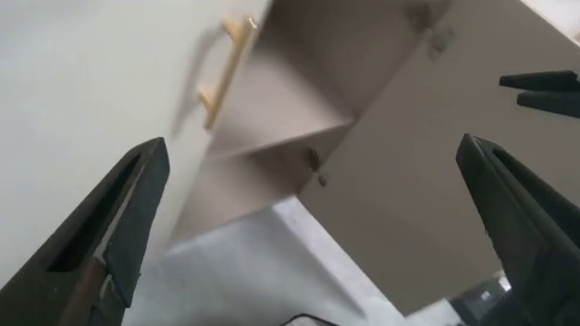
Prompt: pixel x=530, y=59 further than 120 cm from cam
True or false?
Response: false

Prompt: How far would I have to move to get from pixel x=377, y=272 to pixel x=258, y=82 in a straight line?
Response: Roughly 52.9 cm.

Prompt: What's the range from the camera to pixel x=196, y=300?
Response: It's roughly 86.4 cm from the lens.

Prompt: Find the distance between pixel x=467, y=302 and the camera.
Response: 114.5 cm or so.

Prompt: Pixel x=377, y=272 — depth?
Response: Around 94.2 cm.

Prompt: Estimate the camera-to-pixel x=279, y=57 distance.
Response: 83.4 cm or so.

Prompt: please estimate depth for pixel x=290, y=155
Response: Roughly 102.8 cm.

